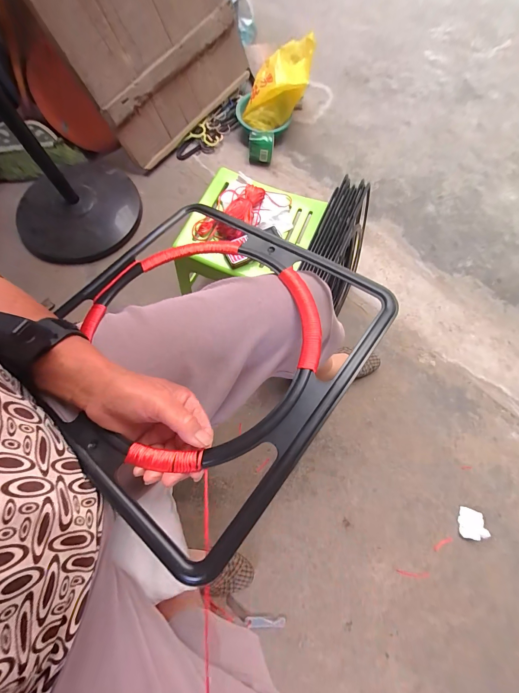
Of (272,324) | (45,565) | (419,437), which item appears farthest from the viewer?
(419,437)

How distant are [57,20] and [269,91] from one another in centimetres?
65.1

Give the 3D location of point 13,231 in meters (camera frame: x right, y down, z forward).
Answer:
(-0.959, -0.445, 1.143)

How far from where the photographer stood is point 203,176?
1.126 metres

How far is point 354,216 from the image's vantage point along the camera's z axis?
0.583 meters

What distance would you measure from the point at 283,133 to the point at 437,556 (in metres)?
1.441

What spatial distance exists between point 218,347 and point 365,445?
0.612 metres

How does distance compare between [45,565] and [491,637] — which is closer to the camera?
[45,565]

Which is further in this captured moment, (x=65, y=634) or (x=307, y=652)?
(x=307, y=652)

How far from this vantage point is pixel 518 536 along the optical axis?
67.6 cm

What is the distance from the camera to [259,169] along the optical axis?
1.120 meters

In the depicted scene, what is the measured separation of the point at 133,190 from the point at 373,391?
1.056m

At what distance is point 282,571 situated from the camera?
665 millimetres

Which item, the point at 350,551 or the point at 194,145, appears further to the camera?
the point at 194,145

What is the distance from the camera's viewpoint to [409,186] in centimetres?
102.8

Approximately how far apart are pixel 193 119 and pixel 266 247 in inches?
44.45

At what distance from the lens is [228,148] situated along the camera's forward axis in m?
1.151

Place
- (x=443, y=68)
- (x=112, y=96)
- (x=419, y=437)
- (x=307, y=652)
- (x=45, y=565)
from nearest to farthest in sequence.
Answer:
(x=45, y=565) < (x=307, y=652) < (x=419, y=437) < (x=112, y=96) < (x=443, y=68)

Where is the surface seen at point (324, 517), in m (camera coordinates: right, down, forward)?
(0.159, 0.417, 0.702)

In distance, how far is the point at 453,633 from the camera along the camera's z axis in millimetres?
631

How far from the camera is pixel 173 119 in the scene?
1.103 m

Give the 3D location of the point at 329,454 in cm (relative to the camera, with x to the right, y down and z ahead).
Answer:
(18.2, 28.3, 75.6)

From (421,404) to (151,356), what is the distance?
0.761 meters
